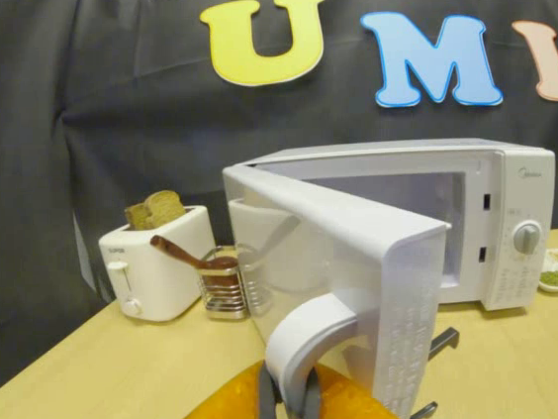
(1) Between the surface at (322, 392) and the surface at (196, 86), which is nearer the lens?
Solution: The surface at (322, 392)
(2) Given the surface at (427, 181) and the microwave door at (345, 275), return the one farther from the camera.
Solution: The surface at (427, 181)
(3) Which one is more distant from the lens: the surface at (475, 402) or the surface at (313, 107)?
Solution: The surface at (313, 107)
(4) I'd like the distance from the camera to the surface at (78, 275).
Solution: About 81.1 cm
